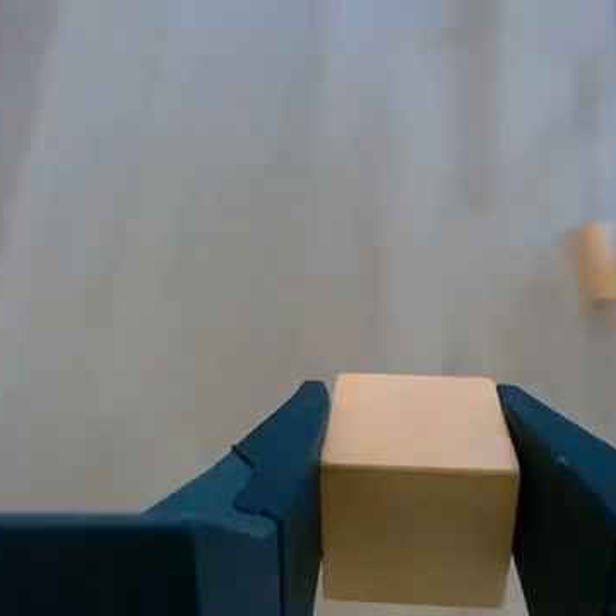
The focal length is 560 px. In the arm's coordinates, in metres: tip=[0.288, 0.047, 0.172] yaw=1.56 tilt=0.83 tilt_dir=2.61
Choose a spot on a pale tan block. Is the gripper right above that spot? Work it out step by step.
Pale tan block: pixel (420, 488)
Where the gripper would land: (415, 411)
Error right in the picture ≈ -0.010 m
Error up in the picture ≈ -0.015 m
Picture right, in the arm's axes = (cos(yaw), sin(yaw)) = (cos(1.56), sin(1.56)) = (0.011, 1.000)
Picture up, in the arm's axes = (-sin(yaw), cos(yaw)) = (-1.000, 0.011)
Move = error right × picture right + error up × picture up = -0.010 × (0.011, 1.000) + (-0.015) × (-1.000, 0.011) = (0.015, -0.010) m
New position = tip + move = (0.288, 0.047) + (0.015, -0.010) = (0.303, 0.037) m
Length of the move = √(0.015² + (-0.010)²) = 0.018 m
Lined up (within 0.02 m)? 0.018 < 0.02, so yes
